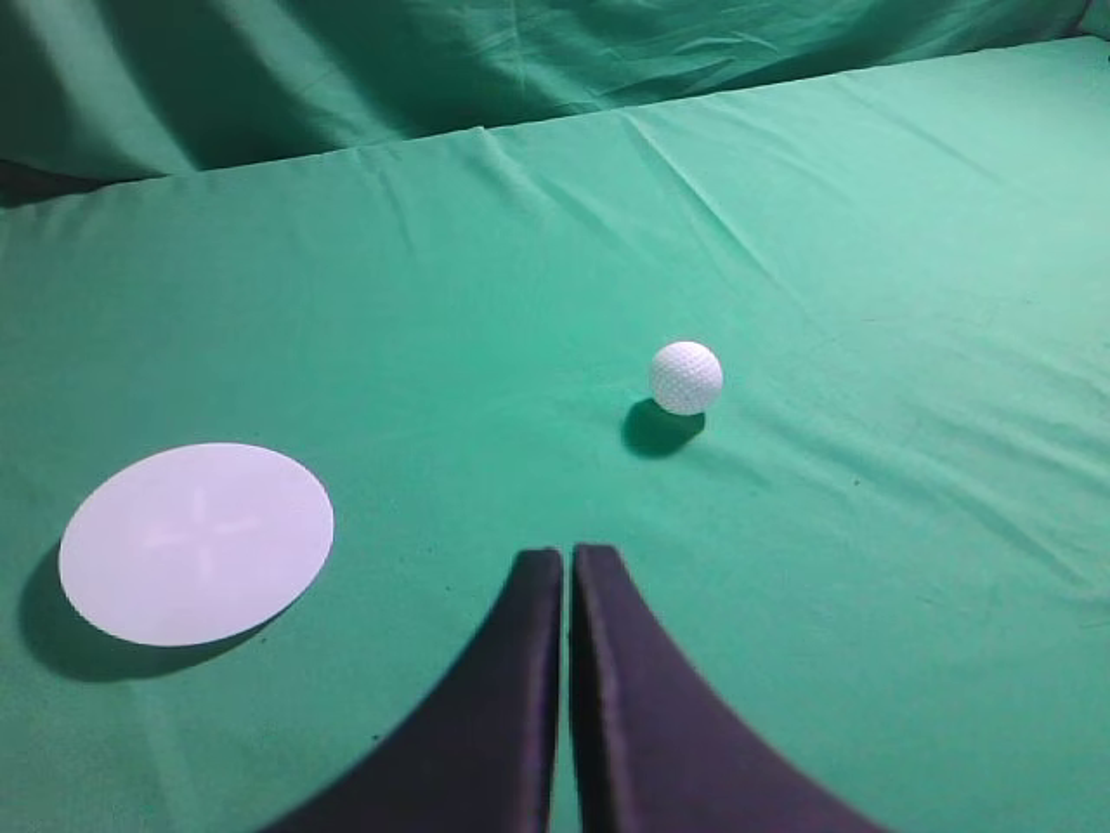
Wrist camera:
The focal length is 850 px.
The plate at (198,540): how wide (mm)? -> ~120 mm
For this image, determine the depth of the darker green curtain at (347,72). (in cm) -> ~71.8 cm
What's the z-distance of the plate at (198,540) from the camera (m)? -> ~0.401 m
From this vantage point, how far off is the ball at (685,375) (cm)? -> ~44.1 cm
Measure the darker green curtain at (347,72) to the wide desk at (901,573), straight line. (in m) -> ~0.582 m
